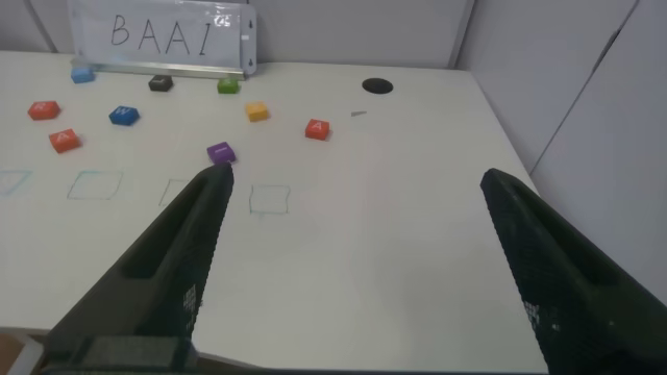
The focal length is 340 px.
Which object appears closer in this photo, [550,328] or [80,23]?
[550,328]

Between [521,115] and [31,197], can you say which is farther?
[521,115]

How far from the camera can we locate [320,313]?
13.02 inches

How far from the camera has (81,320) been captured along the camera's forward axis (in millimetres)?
66

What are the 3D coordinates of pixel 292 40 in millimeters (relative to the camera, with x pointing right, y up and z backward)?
(-76, 298, -665)

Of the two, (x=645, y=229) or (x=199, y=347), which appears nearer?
(x=199, y=347)

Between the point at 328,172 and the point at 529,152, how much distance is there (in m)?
0.311

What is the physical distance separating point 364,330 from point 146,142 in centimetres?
41.1

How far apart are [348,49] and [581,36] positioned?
39.4 centimetres

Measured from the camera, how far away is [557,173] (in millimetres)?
457

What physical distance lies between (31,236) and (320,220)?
32.8 centimetres

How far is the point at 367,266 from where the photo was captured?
370 millimetres

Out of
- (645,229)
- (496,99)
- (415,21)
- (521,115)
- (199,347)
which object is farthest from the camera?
(415,21)

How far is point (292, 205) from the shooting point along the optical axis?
1.401 ft

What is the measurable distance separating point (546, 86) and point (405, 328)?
0.397 meters

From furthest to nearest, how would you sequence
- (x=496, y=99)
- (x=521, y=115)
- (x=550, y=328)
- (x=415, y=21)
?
1. (x=415, y=21)
2. (x=496, y=99)
3. (x=521, y=115)
4. (x=550, y=328)

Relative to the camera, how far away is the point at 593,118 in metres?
0.397

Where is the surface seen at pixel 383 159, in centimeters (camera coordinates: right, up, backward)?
(7.6, 4.6, -49.4)

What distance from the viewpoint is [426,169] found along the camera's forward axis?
19.07 inches

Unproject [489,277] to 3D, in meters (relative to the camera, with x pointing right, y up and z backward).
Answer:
(0.172, -0.094, -0.365)

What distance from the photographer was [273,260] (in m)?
0.370

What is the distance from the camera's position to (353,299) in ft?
1.121

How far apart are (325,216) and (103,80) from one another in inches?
20.48
